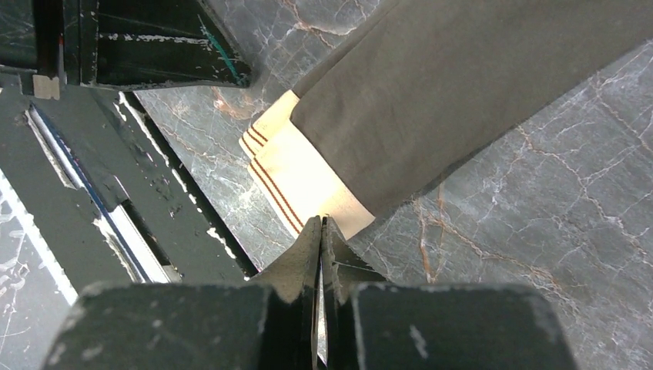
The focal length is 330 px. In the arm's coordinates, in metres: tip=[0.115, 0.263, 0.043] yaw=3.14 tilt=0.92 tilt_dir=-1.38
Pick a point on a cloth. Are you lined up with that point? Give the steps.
Cloth: pixel (450, 67)
Going straight down, the gripper lands at: (338, 217)
Error right in the image ≈ 0.057 m
Error up in the image ≈ 0.074 m
Image right, in the arm's axes = (cos(yaw), sin(yaw)) = (cos(3.14), sin(3.14)) = (-1.000, 0.002)
Image up, in the arm's axes = (-sin(yaw), cos(yaw)) = (-0.002, -1.000)
Move = error right × image right + error up × image up = 0.057 × (-1.000, 0.002) + 0.074 × (-0.002, -1.000) = (-0.057, -0.074) m
Target = tip + move = (0.115, 0.263) + (-0.057, -0.074) = (0.058, 0.189) m
Distance to move = √((-0.057)² + (-0.074)²) = 0.093 m
Lined up (within 0.02 m)? 0.093 ≥ 0.02, so no
